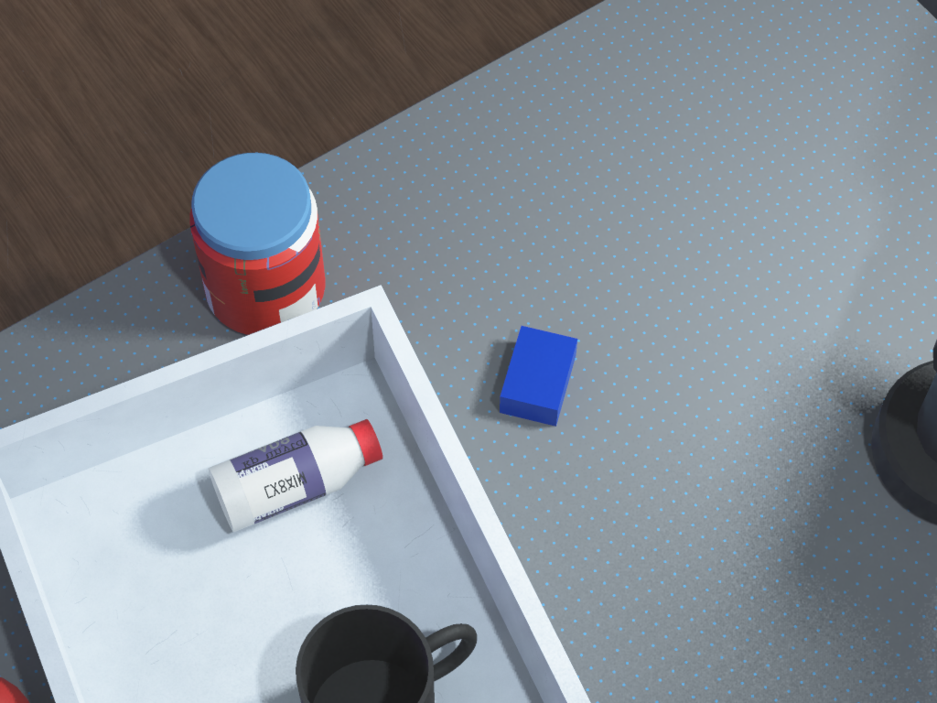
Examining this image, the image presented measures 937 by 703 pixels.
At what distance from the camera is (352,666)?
1248 millimetres

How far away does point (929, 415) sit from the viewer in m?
1.273

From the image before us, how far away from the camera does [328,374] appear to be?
135.9cm

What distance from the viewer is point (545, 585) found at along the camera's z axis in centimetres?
128.4

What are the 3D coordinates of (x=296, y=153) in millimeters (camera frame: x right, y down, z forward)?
(-233, -268, 2559)

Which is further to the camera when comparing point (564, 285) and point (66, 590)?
point (564, 285)

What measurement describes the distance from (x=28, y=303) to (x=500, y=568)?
4.525ft

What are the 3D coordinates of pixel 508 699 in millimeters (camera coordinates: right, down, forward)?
(26, 228, 1241)

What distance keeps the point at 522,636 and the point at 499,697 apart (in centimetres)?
4.7

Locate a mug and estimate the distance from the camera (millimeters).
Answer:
(375, 657), 1246 millimeters

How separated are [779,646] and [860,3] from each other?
56.2 cm

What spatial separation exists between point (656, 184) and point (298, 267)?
0.987ft

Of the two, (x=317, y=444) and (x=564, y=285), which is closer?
(x=317, y=444)

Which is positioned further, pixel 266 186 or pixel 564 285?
pixel 564 285

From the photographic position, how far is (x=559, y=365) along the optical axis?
1.340 meters

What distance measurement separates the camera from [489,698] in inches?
48.87

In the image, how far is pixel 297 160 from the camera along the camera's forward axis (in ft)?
8.377

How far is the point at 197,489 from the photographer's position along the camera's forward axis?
1.315 meters

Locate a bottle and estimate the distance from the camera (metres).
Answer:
(292, 471), 1.272 metres
